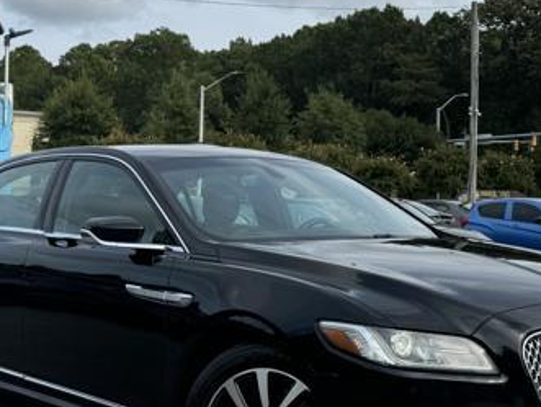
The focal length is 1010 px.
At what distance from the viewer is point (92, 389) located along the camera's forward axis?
4897mm

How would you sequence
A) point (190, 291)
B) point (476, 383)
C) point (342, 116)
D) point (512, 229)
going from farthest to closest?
point (342, 116) > point (512, 229) > point (190, 291) > point (476, 383)

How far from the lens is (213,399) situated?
421 cm

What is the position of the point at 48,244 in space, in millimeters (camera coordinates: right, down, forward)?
(-1176, 216, 5316)

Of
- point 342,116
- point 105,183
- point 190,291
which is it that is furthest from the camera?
point 342,116

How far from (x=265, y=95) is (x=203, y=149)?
211 ft

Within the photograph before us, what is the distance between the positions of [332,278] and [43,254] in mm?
1905

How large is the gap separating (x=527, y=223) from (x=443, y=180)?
119 ft

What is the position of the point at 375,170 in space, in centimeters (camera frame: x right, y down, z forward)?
(491, -154, 4741)

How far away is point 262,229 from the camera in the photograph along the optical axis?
15.7ft

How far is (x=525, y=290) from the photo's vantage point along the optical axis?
406 cm

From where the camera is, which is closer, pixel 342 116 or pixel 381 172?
pixel 381 172

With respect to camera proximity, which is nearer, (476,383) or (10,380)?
(476,383)

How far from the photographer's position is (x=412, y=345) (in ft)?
12.3

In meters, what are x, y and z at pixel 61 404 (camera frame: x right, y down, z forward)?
(-1.06, 1.02, 5.09)

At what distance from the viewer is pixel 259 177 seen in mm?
5260

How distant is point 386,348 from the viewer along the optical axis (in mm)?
3764

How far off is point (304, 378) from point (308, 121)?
71984mm

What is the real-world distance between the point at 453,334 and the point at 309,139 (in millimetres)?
65966

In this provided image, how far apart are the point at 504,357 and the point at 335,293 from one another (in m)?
0.68

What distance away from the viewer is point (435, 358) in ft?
12.3

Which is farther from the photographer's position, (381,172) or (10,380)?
(381,172)

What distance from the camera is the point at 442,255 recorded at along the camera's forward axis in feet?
15.0
